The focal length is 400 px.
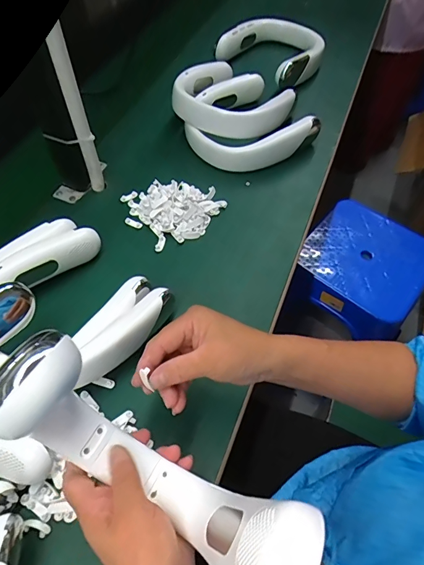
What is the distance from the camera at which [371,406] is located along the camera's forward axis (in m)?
0.402

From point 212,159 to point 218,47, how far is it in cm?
32.7

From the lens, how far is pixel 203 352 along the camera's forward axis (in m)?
0.342

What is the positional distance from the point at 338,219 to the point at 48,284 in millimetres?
772

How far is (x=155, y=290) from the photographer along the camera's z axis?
47.8cm

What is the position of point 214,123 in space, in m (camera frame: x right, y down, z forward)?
(0.004, -0.261, 0.650)

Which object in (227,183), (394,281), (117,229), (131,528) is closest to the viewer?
(131,528)

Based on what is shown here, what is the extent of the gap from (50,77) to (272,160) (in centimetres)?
34.2

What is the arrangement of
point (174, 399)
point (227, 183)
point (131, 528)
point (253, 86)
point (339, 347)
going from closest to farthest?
point (131, 528), point (174, 399), point (339, 347), point (227, 183), point (253, 86)

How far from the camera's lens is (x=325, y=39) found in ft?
2.689

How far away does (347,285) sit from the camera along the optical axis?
3.425 feet

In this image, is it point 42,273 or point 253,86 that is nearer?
point 42,273

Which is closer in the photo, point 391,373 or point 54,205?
point 391,373

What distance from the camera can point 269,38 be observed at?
34.16 inches

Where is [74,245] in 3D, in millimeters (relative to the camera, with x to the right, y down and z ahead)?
(-178, -48, 512)

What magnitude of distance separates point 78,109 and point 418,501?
56.1cm

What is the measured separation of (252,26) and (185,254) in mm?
578

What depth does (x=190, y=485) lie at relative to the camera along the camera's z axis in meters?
0.323

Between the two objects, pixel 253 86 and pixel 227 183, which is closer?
pixel 227 183

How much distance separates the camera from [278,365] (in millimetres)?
361

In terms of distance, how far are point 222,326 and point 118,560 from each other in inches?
7.45

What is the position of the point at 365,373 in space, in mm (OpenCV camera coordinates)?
(149, 88, 385)

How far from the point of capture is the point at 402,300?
1.002 meters
